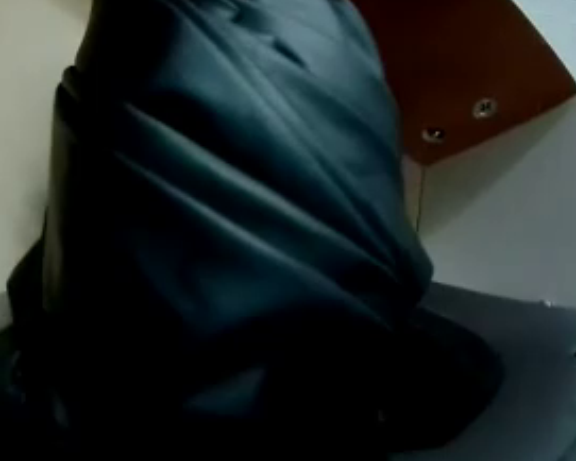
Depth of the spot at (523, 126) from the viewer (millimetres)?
About 145 millimetres from the camera.

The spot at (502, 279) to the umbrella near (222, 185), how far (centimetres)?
Roughly 13 centimetres in a straight line.

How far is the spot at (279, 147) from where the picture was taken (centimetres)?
8 centimetres.

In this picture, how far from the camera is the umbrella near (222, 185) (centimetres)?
It's 7 centimetres away.

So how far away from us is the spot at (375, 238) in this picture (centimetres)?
I'd estimate 9 centimetres.

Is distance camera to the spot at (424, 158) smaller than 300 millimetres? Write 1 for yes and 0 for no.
1

